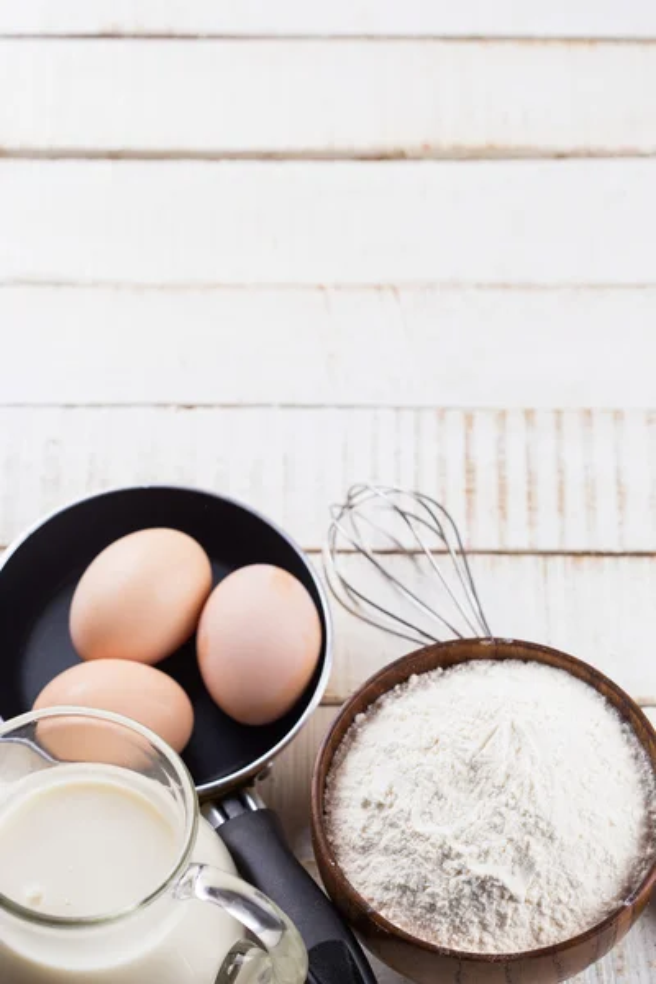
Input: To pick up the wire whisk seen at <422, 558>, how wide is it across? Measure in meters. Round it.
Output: 0.06 meters
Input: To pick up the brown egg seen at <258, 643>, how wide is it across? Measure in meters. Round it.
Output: 0.04 meters
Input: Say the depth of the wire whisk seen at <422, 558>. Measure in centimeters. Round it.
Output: 79 centimeters
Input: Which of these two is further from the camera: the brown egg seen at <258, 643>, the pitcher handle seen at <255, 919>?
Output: the brown egg
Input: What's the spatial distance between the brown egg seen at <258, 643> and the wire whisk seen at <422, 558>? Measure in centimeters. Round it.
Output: 12 centimeters
